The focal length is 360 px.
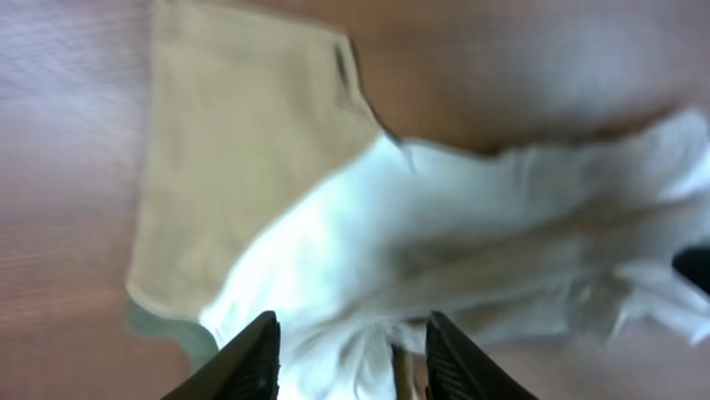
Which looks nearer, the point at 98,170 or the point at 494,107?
the point at 98,170

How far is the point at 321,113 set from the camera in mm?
164

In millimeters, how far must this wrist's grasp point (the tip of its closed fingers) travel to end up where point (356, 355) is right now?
125

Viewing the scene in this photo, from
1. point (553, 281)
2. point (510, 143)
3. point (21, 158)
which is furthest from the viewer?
point (553, 281)

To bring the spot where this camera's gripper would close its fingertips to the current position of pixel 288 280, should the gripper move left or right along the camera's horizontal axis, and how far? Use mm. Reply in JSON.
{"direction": "left", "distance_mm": 34}

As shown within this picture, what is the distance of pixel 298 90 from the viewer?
160 mm

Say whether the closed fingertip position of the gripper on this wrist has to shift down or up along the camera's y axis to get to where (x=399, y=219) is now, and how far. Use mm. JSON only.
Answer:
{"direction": "up", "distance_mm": 24}

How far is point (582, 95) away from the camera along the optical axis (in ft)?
0.611

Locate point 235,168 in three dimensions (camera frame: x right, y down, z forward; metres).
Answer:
(-0.055, -0.015, 0.164)

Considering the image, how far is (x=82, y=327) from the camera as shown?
17.3cm

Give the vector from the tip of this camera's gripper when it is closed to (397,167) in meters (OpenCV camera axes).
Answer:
(0.021, -0.050, 0.084)

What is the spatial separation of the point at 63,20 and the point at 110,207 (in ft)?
0.246

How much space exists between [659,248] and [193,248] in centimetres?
28.0

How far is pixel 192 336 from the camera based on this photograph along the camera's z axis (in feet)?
0.608

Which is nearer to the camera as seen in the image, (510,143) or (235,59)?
(235,59)

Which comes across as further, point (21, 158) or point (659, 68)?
point (659, 68)

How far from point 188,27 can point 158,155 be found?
0.055 meters

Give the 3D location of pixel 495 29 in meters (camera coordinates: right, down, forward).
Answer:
(0.065, -0.080, 0.168)

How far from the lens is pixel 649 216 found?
0.220m

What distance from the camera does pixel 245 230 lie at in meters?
0.174

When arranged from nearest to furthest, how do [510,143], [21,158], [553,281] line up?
[21,158], [510,143], [553,281]

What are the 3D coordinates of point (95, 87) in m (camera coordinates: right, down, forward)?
(-0.106, -0.046, 0.144)

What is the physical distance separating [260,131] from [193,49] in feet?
0.137

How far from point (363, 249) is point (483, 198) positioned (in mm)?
70

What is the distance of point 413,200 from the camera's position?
0.186 metres

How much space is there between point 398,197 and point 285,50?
0.087 metres

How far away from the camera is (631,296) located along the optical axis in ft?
0.779
